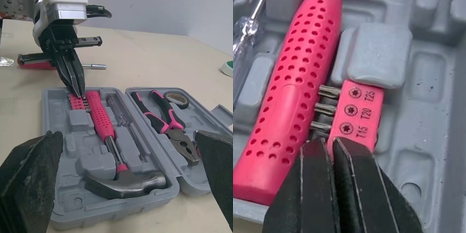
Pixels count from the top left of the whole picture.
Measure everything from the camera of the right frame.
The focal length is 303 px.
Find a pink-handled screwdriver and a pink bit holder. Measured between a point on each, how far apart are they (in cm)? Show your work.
Pink-handled screwdriver: pixel (294, 115), depth ≈ 10.7 cm
Pink bit holder: pixel (357, 115), depth ≈ 10.7 cm
Difference across the image ≈ 2.2 cm
Depth difference = 10.7 − 10.7 = 0.0 cm
Distance = √(difference across the image² + depth difference²) = √(2.2² + 0.0²) = 2.2 cm
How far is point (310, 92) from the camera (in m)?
0.113
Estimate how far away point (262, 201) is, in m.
0.097
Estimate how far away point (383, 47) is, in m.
0.115
